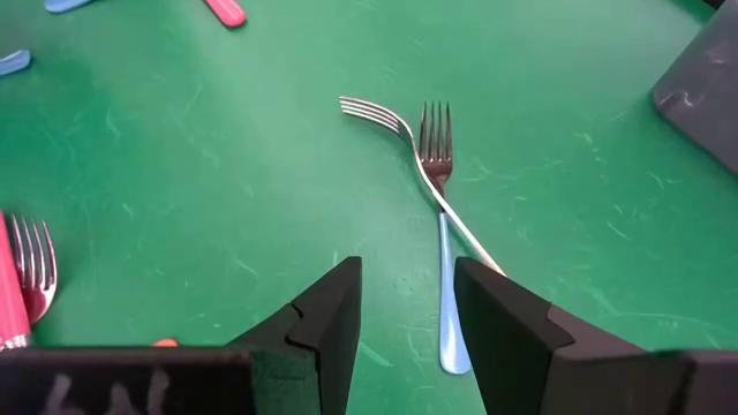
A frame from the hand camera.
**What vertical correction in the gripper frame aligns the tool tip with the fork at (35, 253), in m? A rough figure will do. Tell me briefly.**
Shift 0.05 m down.

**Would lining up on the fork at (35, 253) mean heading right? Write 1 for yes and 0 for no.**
0

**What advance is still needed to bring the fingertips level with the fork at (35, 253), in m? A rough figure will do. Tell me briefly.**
0.12 m.

